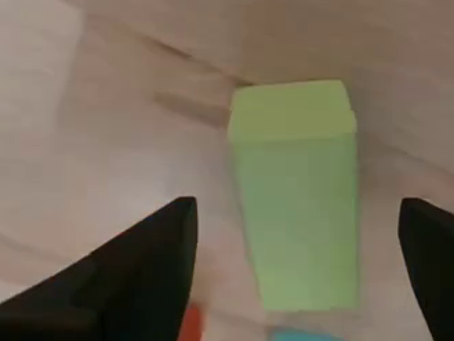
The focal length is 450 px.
Question: Cropping steadily from the left border, which object starts losing pixels first: the red block seen at (189, 338) or the lime block seen at (295, 193)?
Answer: The red block

Question: Ranking the objects by how close they appear to the image's bottom edge, closest first, does the red block seen at (189, 338) rank above the lime block seen at (295, 193)?
Answer: Yes

Question: If this photo were rotated a quarter turn clockwise, would the red block seen at (189, 338) end up below or above the lime block seen at (295, 193)?
Answer: Above

